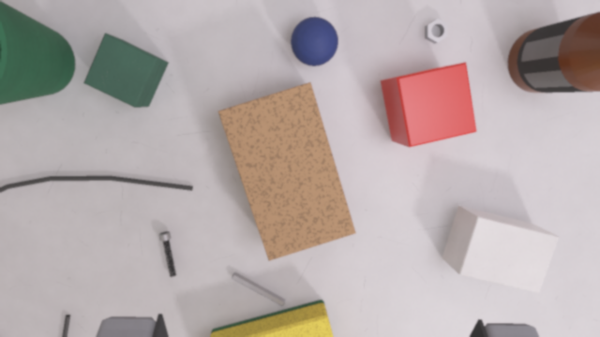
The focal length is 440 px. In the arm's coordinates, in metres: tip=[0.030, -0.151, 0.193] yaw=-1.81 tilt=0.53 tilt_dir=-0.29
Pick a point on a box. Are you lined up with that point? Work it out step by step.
Box: at (288, 170)
Going straight down, the gripper lands at: (289, 182)
Gap right in the picture ≈ -0.001 m
Gap up in the picture ≈ 0.009 m
Picture right, in the arm's axes = (cos(yaw), sin(yaw)) = (cos(-1.81), sin(-1.81)) = (-0.237, -0.972)
Picture up, in the arm's axes = (-sin(yaw), cos(yaw)) = (0.972, -0.237)
Move = gap right × picture right + gap up × picture up = -0.001 × (-0.237, -0.972) + 0.009 × (0.972, -0.237) = (0.009, -0.001) m
Goal = tip + move = (0.030, -0.151) + (0.009, -0.001) = (0.039, -0.152) m
Length of the move = √(0.009² + (-0.001)²) = 0.009 m
Lined up (within 0.02 m)? 0.009 < 0.02, so yes
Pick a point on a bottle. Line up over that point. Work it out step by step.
Bottle: at (558, 57)
Going straight down, the gripper lands at: (289, 182)
Gap right in the picture ≈ 0.180 m
Gap up in the picture ≈ 0.095 m
Picture right, in the arm's axes = (cos(yaw), sin(yaw)) = (cos(-1.81), sin(-1.81)) = (-0.237, -0.972)
Picture up, in the arm's axes = (-sin(yaw), cos(yaw)) = (0.972, -0.237)
Move = gap right × picture right + gap up × picture up = 0.180 × (-0.237, -0.972) + 0.095 × (0.972, -0.237) = (0.050, -0.197) m
Goal = tip + move = (0.030, -0.151) + (0.050, -0.197) = (0.080, -0.348) m
Length of the move = √(0.050² + (-0.197)²) = 0.203 m
Lined up before the move (within 0.02 m)? 0.203 ≥ 0.02, so no
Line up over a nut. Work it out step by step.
Nut: at (442, 27)
Going straight down, the gripper lands at: (289, 182)
Gap right in the picture ≈ 0.120 m
Gap up in the picture ≈ 0.122 m
Picture right, in the arm's axes = (cos(yaw), sin(yaw)) = (cos(-1.81), sin(-1.81)) = (-0.237, -0.972)
Picture up, in the arm's axes = (-sin(yaw), cos(yaw)) = (0.972, -0.237)
Move = gap right × picture right + gap up × picture up = 0.120 × (-0.237, -0.972) + 0.122 × (0.972, -0.237) = (0.090, -0.146) m
Goal = tip + move = (0.030, -0.151) + (0.090, -0.146) = (0.120, -0.297) m
Length of the move = √(0.090² + (-0.146)²) = 0.172 m
Lined up before the move (within 0.02 m)? 0.172 ≥ 0.02, so no
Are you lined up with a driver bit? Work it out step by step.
Driver bit: at (258, 288)
Going straight down, the gripper lands at: (289, 182)
Gap right in the picture ≈ -0.022 m
Gap up in the picture ≈ -0.100 m
Picture right, in the arm's axes = (cos(yaw), sin(yaw)) = (cos(-1.81), sin(-1.81)) = (-0.237, -0.972)
Picture up, in the arm's axes = (-sin(yaw), cos(yaw)) = (0.972, -0.237)
Move = gap right × picture right + gap up × picture up = -0.022 × (-0.237, -0.972) + (-0.100) × (0.972, -0.237) = (-0.092, 0.045) m
Goal = tip + move = (0.030, -0.151) + (-0.092, 0.045) = (-0.062, -0.106) m
Length of the move = √((-0.092)² + 0.045²) = 0.102 m
Lined up (within 0.02 m)? 0.102 ≥ 0.02, so no
